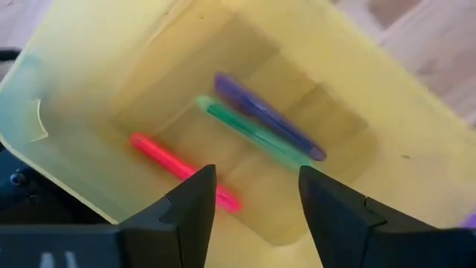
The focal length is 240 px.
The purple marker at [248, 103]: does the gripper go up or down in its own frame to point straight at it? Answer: up
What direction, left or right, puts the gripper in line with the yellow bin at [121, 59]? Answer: left
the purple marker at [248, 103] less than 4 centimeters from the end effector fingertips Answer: No.
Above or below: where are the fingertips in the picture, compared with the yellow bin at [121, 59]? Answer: Below.
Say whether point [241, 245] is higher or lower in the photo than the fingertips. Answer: Lower.
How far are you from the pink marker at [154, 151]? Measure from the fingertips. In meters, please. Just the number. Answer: 0.089
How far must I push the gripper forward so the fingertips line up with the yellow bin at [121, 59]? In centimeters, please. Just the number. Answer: 6.9
